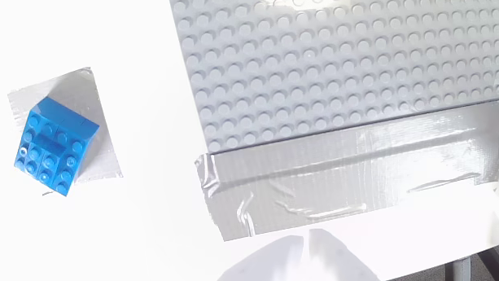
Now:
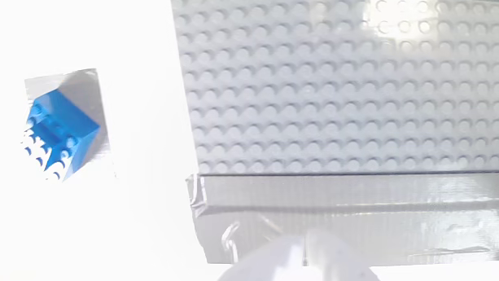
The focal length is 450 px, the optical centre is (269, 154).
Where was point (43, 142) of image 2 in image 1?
[48, 153]
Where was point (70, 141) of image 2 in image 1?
[76, 146]
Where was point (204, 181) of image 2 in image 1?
[215, 159]
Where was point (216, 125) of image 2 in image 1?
[223, 101]
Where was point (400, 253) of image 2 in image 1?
[404, 191]
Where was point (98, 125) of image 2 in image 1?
[97, 125]
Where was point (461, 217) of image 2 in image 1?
[451, 149]
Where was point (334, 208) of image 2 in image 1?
[342, 160]
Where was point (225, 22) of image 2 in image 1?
[225, 1]
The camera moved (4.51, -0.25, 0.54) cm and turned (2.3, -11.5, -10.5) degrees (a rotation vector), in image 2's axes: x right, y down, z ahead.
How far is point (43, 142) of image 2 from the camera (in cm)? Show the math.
Same point in image 1: (48, 153)
Lens distortion: too large to triangulate
Depth ≈ 17.7 cm
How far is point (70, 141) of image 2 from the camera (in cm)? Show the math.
Same point in image 1: (76, 146)
Lens distortion: too large to triangulate
Depth ≈ 18.2 cm
